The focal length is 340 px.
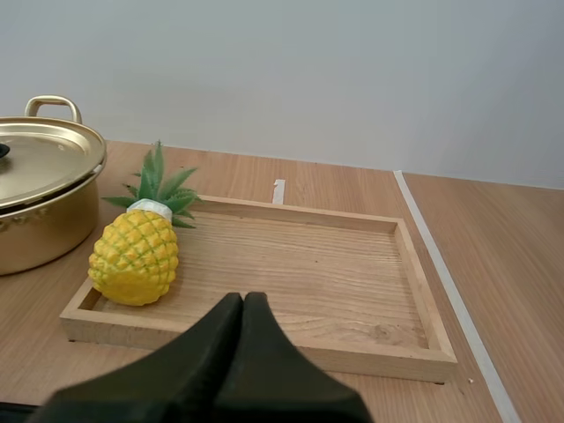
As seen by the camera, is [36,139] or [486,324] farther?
[36,139]

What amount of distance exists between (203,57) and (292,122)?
136 mm

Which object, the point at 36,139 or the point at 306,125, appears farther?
the point at 306,125

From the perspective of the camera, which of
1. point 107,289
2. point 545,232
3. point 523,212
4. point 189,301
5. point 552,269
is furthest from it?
point 523,212

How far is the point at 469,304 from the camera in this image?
29.4cm

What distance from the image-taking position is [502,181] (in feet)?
1.599

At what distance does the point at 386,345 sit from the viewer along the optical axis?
245 millimetres

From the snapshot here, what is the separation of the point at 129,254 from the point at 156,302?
5.5 cm

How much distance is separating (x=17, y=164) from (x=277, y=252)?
8.87 inches

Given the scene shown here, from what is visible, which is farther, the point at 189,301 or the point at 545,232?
the point at 545,232

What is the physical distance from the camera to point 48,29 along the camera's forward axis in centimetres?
40.4

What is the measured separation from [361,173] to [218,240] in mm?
241

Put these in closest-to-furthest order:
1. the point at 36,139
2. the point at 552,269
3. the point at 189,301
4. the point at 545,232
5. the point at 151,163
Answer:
the point at 189,301 < the point at 151,163 < the point at 36,139 < the point at 552,269 < the point at 545,232

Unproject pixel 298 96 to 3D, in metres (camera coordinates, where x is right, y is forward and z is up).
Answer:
(0.018, 0.435, 0.151)

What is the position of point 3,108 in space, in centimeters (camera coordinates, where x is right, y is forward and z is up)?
(-38.9, 47.0, 14.7)

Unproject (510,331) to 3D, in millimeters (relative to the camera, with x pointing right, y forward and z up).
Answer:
(184, 275, -95)

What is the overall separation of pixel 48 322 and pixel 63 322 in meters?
0.032

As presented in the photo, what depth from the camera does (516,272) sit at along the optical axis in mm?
333

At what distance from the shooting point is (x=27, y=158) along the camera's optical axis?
0.924ft

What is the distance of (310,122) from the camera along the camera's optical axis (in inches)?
17.89

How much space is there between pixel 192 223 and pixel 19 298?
0.147 m

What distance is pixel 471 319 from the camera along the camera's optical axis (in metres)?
0.282

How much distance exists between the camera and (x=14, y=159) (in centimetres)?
27.7
